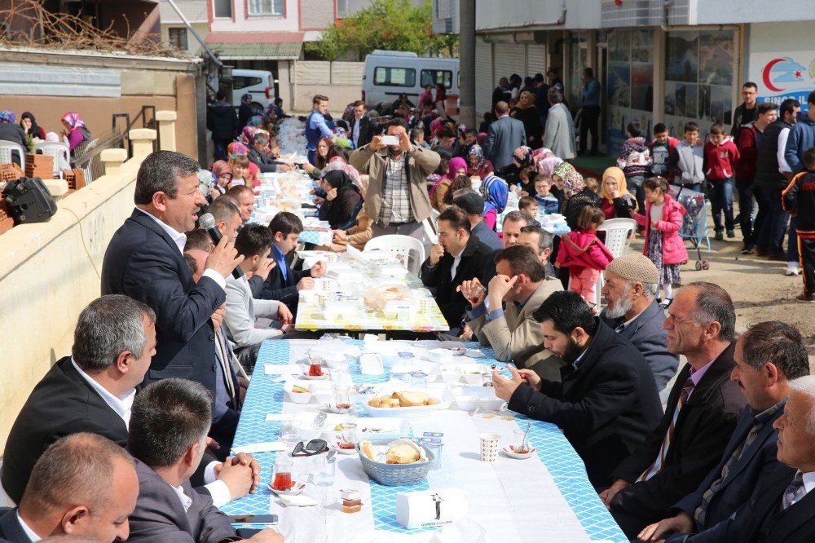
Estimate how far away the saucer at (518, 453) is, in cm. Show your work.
Edge pixels: (501, 450), (533, 455)
Physical span ~ 13.9 cm
Span in pixels = sqrt((533 - 501)**2 + (455 - 450)**2) = 32 px
Focal length ~ 920 px
Distance from the camera = focal length * physical span / span in pixels = 920 * 13.9 / 32 = 399.6 cm
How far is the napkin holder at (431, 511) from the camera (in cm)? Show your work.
Edge pixels: (396, 511), (468, 507)
Physical span ~ 26.0 cm
Span in pixels = sqrt((468 - 396)**2 + (511 - 507)**2) = 72 px
Distance from the camera = focal length * physical span / span in pixels = 920 * 26.0 / 72 = 332.2 cm
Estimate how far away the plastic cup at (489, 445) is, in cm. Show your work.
Edge pixels: (489, 433), (489, 461)
Physical span ~ 12.2 cm
Span in pixels = 461 - 433 = 28 px
Distance from the camera = focal length * physical span / span in pixels = 920 * 12.2 / 28 = 400.9 cm
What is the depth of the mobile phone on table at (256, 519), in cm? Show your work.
Edge pixels: (230, 520), (278, 520)
Physical span ~ 17.9 cm
Span in pixels = 278 - 230 = 48 px
Distance from the camera = focal length * physical span / span in pixels = 920 * 17.9 / 48 = 343.1 cm
